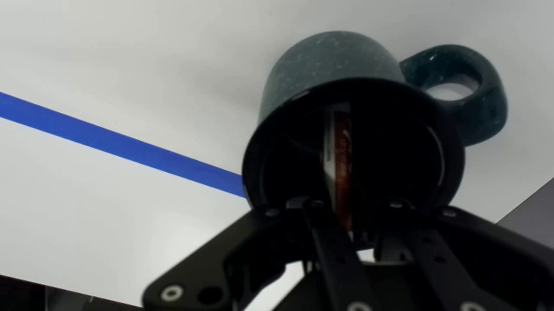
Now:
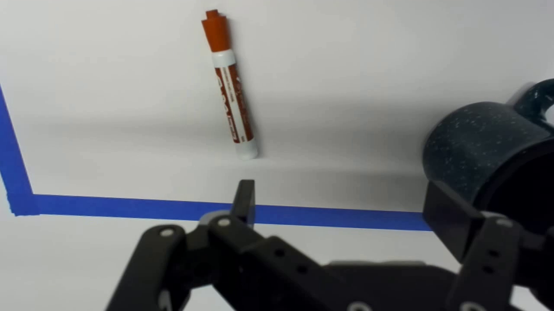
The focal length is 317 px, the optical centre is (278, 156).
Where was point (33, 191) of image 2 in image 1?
out of view
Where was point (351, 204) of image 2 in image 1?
[163, 142]
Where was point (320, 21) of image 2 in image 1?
out of view
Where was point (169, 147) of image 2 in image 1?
out of view
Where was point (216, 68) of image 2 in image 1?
out of view
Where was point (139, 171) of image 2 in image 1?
out of view
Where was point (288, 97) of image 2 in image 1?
out of view
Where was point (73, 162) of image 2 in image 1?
out of view
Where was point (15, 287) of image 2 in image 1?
out of view
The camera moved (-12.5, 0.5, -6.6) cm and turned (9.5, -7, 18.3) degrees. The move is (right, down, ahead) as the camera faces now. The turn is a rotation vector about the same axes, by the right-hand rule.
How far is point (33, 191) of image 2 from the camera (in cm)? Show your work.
In image 1: out of view, so can't triangulate
Depth ≈ 29.9 cm
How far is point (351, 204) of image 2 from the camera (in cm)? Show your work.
In image 1: (163, 142)
Lens distortion: small
Without the rotation = (163, 142) rotated by (-9.5, 7, -18.3) degrees = (213, 224)
Disparity in x = 213 − 351 = -138 px
Pixels from centre = 213 − 278 = -65 px
Depth = (focal length × move right − pixels from centre × move ahead) ÷ disparity = (317 × (-12.5) − (-65) × (-6.6)) ÷ (-138) = (-3962.5 − 429) ÷ (-138) = -4391.5 ÷ (-138) = 31.8 cm
